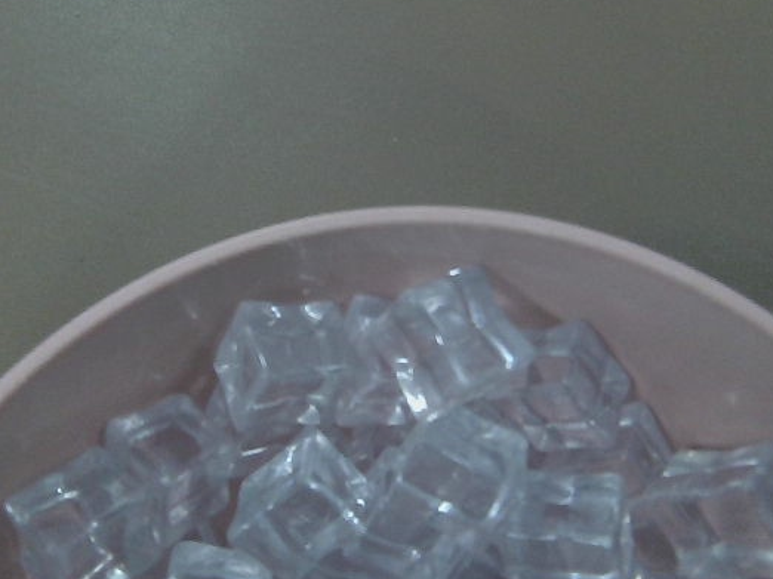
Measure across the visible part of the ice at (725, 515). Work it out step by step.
Real size ≈ 2.6 cm
Opposite edges: (724, 453), (726, 577)
Size in the image = sqrt((726 - 724)^2 + (577 - 453)^2) = 124 px
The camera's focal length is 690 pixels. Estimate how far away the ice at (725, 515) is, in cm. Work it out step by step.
Distance = focal length * real size / size in the image = 690 * 2.6 / 124 = 14.5 cm
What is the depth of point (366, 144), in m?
0.248
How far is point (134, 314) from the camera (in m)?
0.130
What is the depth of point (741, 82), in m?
0.268
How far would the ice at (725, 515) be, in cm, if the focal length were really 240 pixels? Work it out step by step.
Distance = focal length * real size / size in the image = 240 * 2.6 / 124 = 5.0 cm
